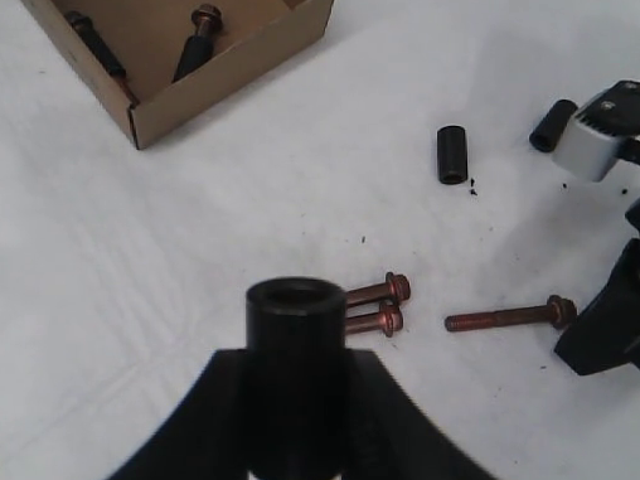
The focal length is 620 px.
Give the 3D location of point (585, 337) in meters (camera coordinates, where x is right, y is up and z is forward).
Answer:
(0.133, -0.049, 0.325)

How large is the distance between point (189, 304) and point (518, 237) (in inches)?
7.79

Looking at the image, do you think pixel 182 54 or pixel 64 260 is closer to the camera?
pixel 64 260

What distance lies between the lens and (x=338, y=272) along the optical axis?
35.4 cm

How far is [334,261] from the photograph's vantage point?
0.356 meters

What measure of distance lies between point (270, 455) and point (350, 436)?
1.4cm

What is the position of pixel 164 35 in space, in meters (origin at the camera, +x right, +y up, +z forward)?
(-0.097, 0.128, 0.384)

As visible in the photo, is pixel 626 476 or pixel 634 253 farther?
pixel 626 476

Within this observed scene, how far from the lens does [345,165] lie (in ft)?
1.236

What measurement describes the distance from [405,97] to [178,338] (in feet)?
0.675

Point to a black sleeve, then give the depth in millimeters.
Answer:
(296, 331), 102 millimeters

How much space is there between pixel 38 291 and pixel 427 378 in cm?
21.3

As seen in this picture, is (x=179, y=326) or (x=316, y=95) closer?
(x=179, y=326)

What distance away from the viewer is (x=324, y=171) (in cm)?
37.3

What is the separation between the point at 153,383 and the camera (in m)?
0.318

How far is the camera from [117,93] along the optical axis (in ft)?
1.039

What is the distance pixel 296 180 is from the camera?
368 mm

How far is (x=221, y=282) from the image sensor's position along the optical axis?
0.341 meters
